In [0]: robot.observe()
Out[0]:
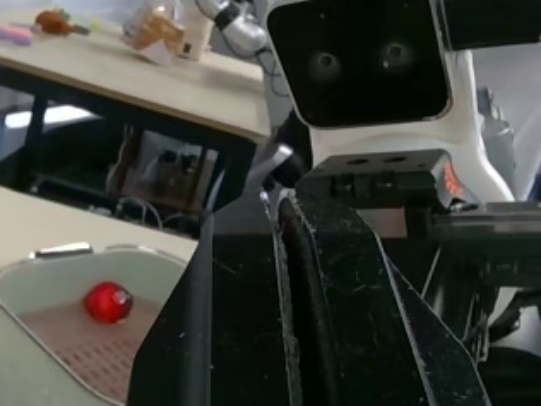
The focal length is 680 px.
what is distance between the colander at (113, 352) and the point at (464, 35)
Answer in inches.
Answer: 12.6
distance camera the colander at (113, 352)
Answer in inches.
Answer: 16.3
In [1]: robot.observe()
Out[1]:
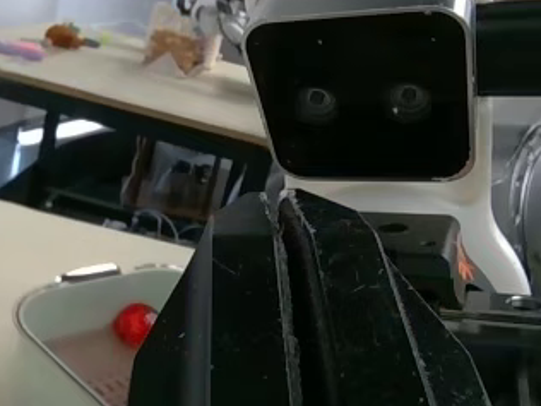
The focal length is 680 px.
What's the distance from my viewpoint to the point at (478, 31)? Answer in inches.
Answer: 4.8
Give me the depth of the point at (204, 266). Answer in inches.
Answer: 2.8
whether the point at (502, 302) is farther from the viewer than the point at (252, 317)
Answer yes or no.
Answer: Yes.
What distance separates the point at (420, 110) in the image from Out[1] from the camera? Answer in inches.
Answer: 5.2
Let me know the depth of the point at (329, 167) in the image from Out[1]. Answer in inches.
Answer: 5.7
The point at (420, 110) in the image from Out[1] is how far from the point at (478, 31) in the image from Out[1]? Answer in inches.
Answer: 0.7
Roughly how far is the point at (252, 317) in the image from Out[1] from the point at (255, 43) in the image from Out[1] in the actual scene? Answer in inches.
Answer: 2.9
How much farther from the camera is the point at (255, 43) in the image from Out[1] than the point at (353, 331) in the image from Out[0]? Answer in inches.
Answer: 2.4
